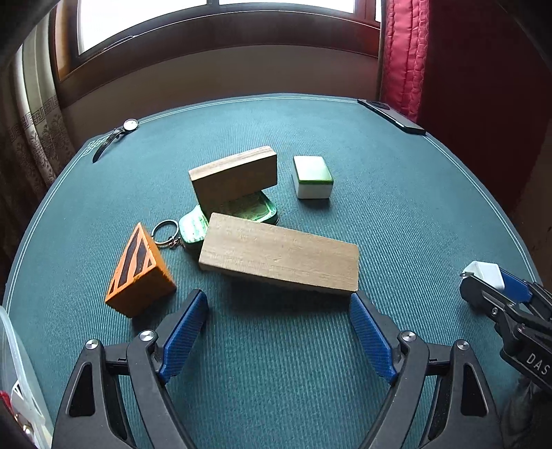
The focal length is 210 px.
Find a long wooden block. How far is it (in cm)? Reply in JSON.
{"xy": [279, 257], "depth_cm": 11.1}
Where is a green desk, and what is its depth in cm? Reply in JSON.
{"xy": [414, 214], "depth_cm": 17.2}
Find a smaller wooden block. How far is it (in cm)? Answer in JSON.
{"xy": [234, 180], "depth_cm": 13.4}
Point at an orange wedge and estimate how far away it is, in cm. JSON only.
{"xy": [139, 272], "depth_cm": 9.8}
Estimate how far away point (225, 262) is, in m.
0.105
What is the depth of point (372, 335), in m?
0.080
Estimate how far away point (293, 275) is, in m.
0.108
